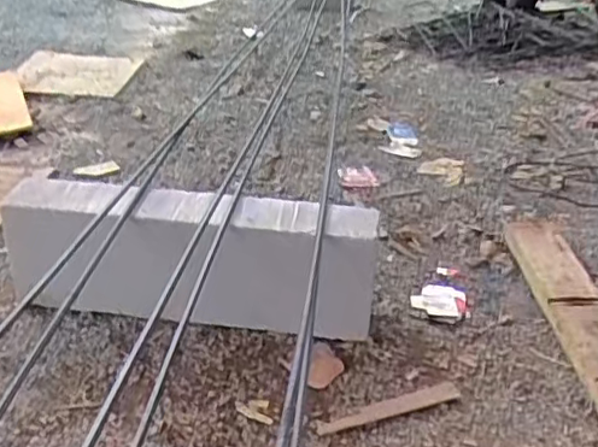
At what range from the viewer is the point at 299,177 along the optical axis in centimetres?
166.5

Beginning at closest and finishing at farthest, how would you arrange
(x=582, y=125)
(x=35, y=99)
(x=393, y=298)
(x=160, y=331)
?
1. (x=160, y=331)
2. (x=393, y=298)
3. (x=35, y=99)
4. (x=582, y=125)

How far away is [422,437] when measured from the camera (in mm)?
1003

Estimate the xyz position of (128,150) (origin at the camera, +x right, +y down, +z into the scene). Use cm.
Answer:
(-40.5, -17.4, 168.8)

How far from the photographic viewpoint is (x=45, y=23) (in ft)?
7.705

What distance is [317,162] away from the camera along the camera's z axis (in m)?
1.714

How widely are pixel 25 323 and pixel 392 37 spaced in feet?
5.770

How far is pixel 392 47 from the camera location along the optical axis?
7.976 feet

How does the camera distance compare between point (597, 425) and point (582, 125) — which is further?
point (582, 125)

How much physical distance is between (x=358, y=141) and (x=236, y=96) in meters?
0.352

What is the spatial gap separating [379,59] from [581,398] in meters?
1.501

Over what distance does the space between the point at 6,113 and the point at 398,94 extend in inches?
42.82

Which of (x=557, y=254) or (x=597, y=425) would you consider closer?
(x=597, y=425)

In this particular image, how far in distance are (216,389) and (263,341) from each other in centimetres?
14.5

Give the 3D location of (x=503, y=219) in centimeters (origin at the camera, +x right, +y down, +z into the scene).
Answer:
(45.2, -0.8, 159.5)

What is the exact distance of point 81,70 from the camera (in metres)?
2.024

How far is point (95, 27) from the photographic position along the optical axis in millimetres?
2324

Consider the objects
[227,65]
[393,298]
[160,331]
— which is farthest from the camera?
[227,65]

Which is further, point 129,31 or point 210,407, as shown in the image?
point 129,31

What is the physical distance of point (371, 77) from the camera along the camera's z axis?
2.200m

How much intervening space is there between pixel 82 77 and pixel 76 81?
2.5 centimetres

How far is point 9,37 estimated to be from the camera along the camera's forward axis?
2.249m

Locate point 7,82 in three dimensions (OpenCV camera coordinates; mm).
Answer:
(-743, -360, 1810)
